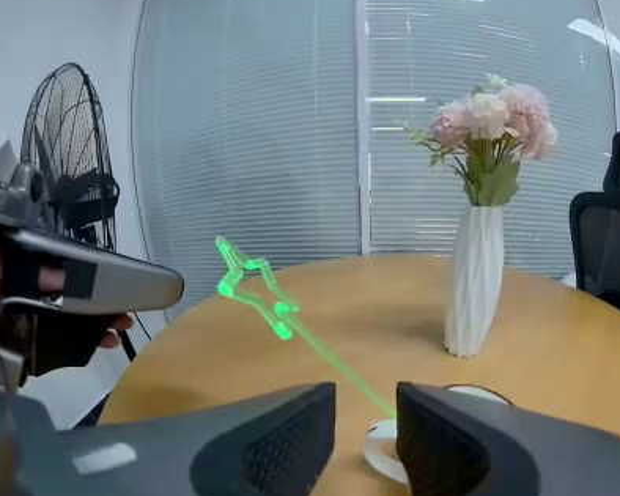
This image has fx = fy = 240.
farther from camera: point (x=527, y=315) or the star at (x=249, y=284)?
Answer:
The farther one is the star at (x=249, y=284).
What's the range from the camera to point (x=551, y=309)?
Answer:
Its depth is about 326mm.
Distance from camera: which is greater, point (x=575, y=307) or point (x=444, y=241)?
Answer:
I'd go with point (x=444, y=241).
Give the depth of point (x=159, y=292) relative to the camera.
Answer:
Somewhere near 158mm.
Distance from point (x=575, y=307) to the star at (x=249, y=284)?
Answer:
My estimate is 809mm.
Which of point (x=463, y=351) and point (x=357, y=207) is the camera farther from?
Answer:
Point (x=357, y=207), I'd say.
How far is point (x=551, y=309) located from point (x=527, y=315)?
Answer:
roughly 78mm
